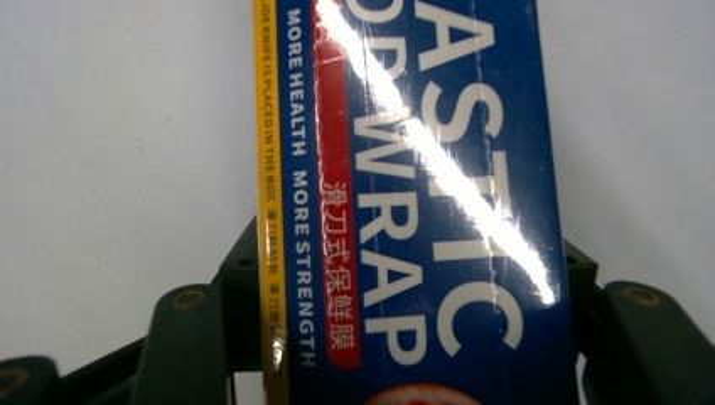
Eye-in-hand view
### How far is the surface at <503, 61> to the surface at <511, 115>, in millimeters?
My estimate is 11 millimeters.

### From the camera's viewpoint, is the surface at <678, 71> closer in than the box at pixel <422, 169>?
No

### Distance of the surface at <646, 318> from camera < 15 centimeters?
Yes

